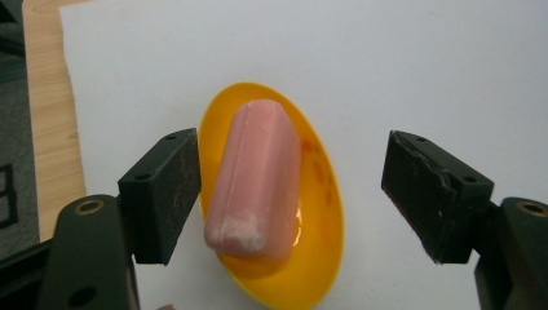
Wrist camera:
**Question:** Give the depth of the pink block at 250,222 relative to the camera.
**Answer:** It's about 11.3 cm away.

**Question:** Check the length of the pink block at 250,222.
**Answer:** 7.2 cm, roughly.

